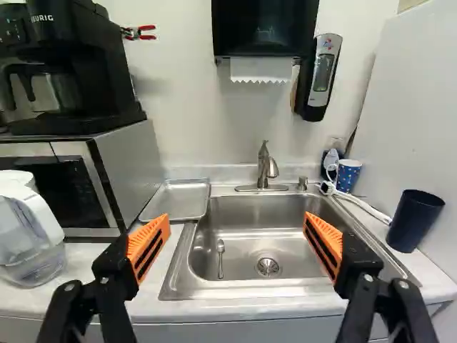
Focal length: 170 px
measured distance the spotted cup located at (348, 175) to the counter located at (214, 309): 70.7 cm
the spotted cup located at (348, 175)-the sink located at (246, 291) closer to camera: The sink
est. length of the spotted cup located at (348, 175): 14.9 cm
